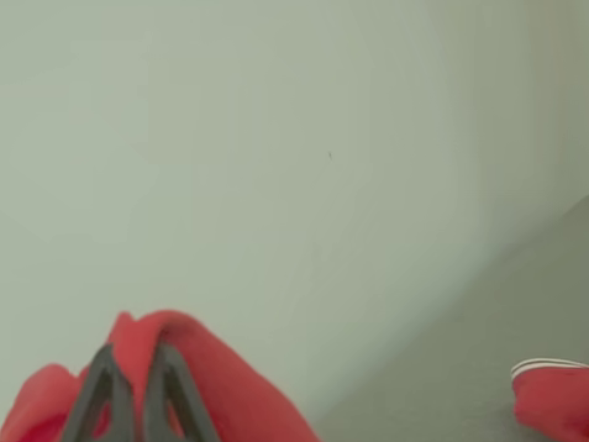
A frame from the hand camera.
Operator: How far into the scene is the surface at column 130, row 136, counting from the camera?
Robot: 629 mm.
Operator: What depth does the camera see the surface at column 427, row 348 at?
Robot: 776 mm.
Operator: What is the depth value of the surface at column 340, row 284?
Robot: 876 mm.
